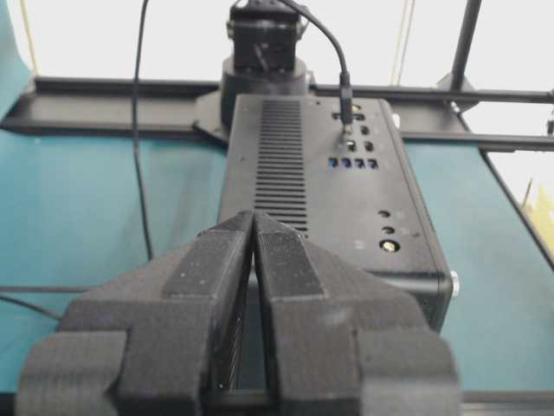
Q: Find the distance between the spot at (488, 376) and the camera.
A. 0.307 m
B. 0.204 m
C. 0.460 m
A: C. 0.460 m
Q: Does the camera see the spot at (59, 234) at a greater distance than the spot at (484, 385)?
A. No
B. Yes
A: B. Yes
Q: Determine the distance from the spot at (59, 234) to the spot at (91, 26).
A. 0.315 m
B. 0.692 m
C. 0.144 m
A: B. 0.692 m
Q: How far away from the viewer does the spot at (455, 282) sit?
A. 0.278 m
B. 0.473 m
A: A. 0.278 m
